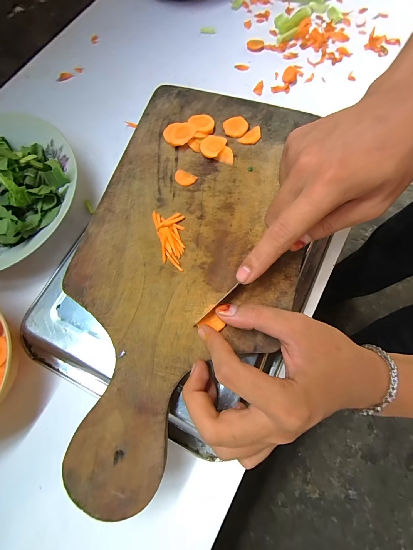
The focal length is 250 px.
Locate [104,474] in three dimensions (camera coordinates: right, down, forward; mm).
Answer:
(-72, 140, 177)

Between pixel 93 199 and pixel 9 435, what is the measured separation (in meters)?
0.259

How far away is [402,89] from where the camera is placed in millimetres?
173

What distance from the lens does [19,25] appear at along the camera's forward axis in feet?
1.382

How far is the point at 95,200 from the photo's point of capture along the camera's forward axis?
12.19 inches

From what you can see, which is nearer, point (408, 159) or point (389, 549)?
point (408, 159)

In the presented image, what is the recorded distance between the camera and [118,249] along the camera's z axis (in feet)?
0.743

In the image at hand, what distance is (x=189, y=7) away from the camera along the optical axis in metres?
0.421

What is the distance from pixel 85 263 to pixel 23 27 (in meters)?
0.494

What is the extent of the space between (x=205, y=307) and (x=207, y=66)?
39.0 centimetres

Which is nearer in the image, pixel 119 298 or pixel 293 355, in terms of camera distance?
pixel 293 355

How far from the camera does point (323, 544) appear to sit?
779mm

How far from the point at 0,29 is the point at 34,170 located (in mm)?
355

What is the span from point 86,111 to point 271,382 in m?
0.421

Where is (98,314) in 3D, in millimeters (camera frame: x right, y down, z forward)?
(-90, 33, 210)

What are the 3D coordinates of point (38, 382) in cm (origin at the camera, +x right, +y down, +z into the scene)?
(-16.6, 10.6, 24.9)

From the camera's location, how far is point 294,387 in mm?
157

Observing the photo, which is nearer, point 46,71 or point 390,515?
point 46,71

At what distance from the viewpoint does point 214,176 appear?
0.248 meters

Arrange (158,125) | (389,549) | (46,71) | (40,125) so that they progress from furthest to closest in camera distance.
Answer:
1. (389,549)
2. (46,71)
3. (40,125)
4. (158,125)

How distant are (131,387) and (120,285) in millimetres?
82

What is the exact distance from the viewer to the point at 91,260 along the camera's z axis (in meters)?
0.224

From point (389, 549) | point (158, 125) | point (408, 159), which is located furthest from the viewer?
point (389, 549)
